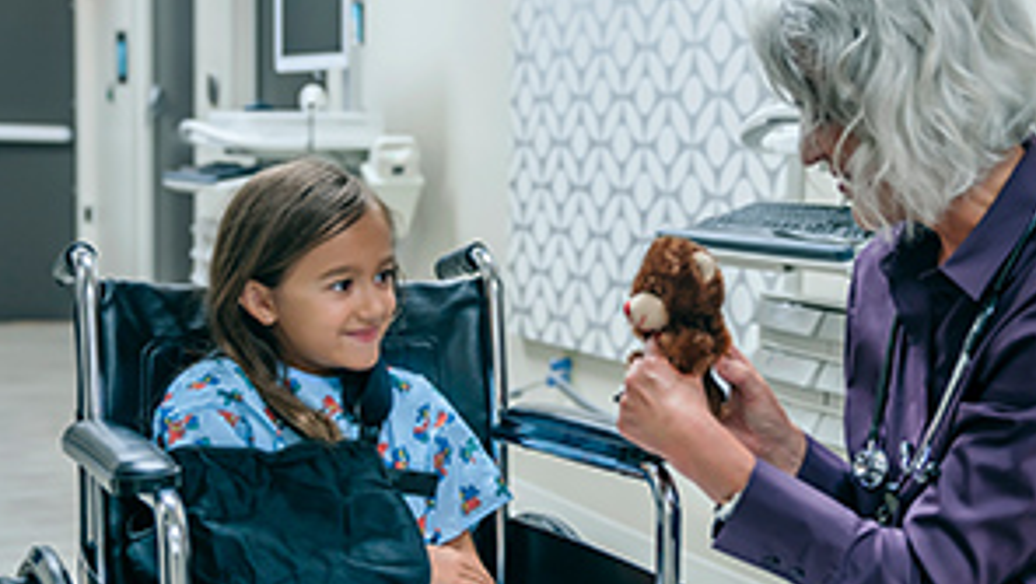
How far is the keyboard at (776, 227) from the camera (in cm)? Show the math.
Edge pixels: (660, 232), (857, 249)
True span ≈ 27.1 cm
Span in the image = sqrt((857 - 660)^2 + (249 - 232)^2) = 198 px
Focal length ≈ 1460 px
Depth = focal length * true span / span in the image = 1460 * 27.1 / 198 = 199.8 cm
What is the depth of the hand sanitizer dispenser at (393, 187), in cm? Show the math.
Edge pixels: (382, 134), (401, 239)
True span ≈ 29.4 cm
Span in the image = sqrt((401 - 382)^2 + (239 - 134)^2) = 107 px
Depth = focal length * true span / span in the image = 1460 * 29.4 / 107 = 401.2 cm
